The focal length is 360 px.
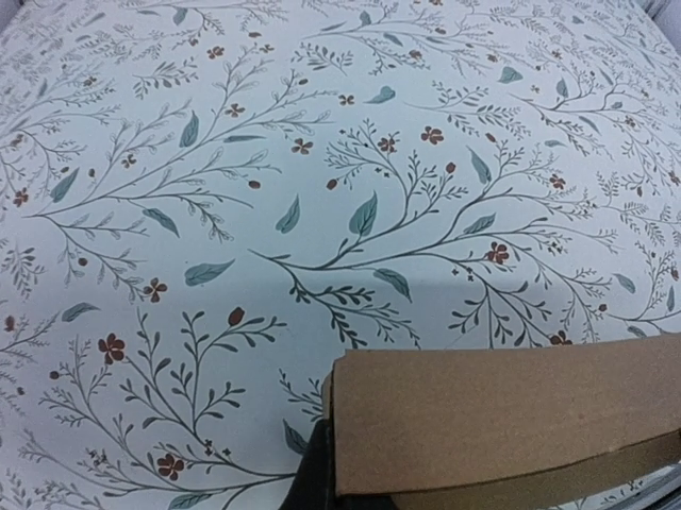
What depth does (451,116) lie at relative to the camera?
254 millimetres

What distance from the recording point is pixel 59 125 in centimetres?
24.3

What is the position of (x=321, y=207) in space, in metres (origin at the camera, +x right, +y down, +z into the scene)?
(-0.009, -0.026, 0.222)

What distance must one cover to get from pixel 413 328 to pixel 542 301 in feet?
0.294

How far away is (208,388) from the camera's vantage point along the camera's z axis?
0.180 metres

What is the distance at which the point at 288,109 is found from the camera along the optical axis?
0.817 ft

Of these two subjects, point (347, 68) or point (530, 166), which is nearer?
point (530, 166)

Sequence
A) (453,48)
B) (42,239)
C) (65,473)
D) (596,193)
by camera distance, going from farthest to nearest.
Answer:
(453,48)
(596,193)
(42,239)
(65,473)

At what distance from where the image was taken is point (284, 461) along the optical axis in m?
0.070

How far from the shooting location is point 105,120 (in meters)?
0.244

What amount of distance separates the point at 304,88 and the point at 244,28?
107 millimetres

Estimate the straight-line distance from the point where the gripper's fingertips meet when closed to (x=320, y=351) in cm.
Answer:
9.9

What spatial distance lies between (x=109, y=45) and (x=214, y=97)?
0.559ft

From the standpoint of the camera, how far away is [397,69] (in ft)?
0.887

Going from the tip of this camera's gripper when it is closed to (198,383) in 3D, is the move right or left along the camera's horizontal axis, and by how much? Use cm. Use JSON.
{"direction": "left", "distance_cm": 7.7}

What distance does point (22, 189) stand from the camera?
0.220 meters

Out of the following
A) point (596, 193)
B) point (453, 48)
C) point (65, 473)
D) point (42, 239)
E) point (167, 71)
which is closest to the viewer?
point (65, 473)

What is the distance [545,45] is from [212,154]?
0.357m

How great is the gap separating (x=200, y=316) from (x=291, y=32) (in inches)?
9.94

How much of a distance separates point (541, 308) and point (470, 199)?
0.281 feet

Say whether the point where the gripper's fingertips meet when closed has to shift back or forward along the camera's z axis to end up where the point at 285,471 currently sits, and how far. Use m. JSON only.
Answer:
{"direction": "back", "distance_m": 0.025}

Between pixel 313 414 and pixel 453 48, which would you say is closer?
pixel 313 414

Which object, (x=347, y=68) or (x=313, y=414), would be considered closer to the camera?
(x=313, y=414)

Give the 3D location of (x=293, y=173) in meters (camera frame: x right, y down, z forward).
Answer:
(-0.028, -0.049, 0.230)

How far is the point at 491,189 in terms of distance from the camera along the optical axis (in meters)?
0.233

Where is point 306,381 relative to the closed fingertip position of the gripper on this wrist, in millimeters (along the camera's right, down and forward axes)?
(-16, 18, 92)

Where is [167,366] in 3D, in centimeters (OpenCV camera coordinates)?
(-9.6, 6.6, 18.3)
